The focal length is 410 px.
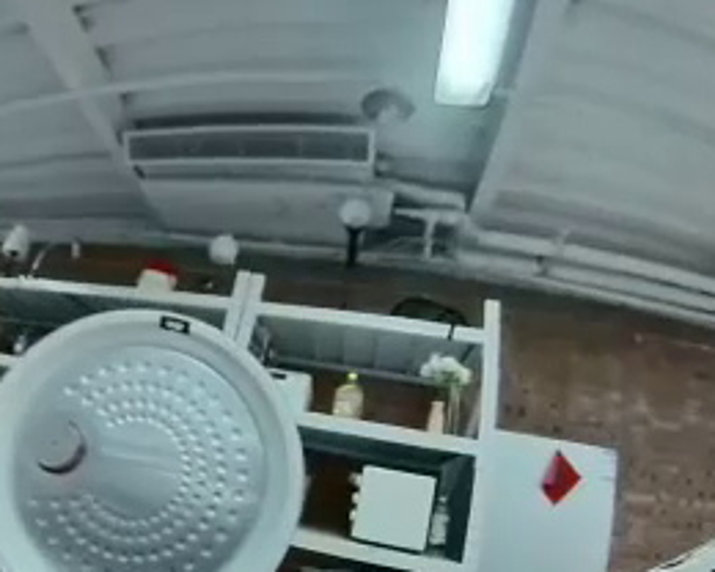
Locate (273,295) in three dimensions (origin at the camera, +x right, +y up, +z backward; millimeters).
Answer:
(-464, -48, -2323)

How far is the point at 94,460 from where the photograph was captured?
25.1 centimetres

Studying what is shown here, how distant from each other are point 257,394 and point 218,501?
0.091 meters

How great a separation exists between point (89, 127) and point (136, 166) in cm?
42.9

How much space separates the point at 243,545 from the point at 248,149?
1.871 m

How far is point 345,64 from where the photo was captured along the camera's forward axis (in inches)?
69.20

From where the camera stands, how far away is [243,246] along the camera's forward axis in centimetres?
231.8

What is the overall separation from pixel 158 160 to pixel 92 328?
6.182ft

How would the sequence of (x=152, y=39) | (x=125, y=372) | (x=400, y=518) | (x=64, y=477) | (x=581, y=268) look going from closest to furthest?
(x=64, y=477), (x=125, y=372), (x=400, y=518), (x=152, y=39), (x=581, y=268)

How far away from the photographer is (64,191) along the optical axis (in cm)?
249.9

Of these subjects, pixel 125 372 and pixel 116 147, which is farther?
pixel 116 147

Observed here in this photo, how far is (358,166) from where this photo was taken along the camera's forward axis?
1.892 meters

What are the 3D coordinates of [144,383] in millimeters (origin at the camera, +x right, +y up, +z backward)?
(-169, -76, -294)

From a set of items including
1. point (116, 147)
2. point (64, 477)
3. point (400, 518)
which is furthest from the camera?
point (116, 147)

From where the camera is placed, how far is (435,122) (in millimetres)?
1987

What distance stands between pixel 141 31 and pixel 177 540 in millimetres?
2030

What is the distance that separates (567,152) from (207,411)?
2210 mm

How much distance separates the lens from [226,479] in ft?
0.924

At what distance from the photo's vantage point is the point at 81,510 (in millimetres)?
229

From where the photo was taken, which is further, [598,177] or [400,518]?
[598,177]

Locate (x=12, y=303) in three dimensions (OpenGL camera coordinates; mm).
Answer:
(-1915, -25, -1816)

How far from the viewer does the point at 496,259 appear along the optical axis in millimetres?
2192

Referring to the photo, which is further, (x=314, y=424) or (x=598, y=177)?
(x=598, y=177)
